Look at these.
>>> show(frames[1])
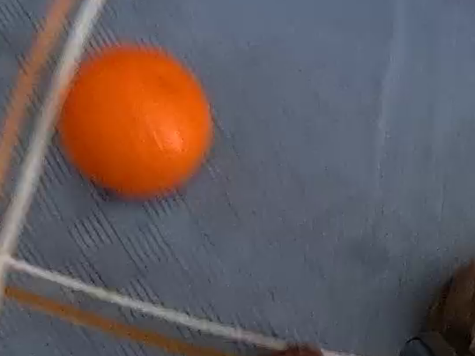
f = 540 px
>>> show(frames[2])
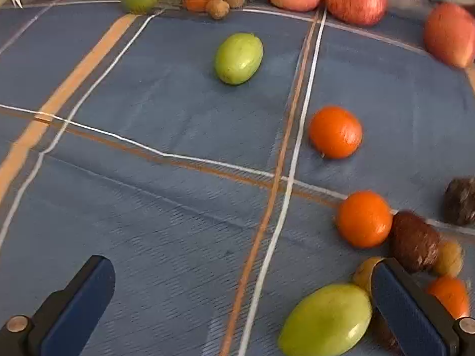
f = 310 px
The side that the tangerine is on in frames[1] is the left.
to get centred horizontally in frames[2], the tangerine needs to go left.
